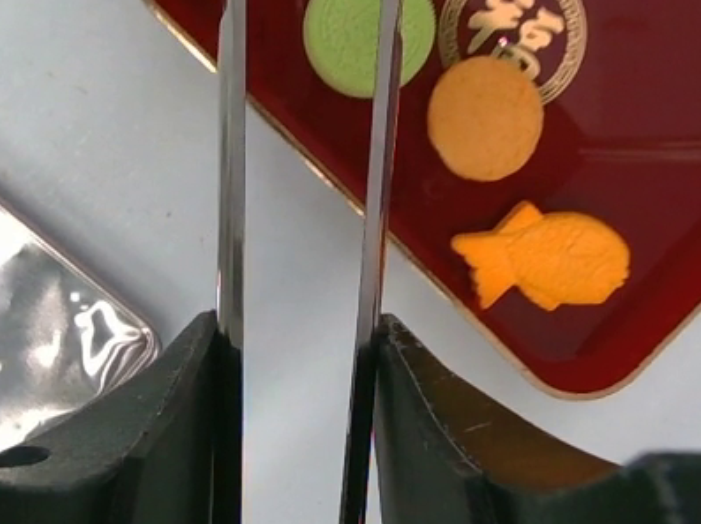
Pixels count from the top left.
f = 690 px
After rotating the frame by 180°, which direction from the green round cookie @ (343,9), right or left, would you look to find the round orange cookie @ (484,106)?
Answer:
left
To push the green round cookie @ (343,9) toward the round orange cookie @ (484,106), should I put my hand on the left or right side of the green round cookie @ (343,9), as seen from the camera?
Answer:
left
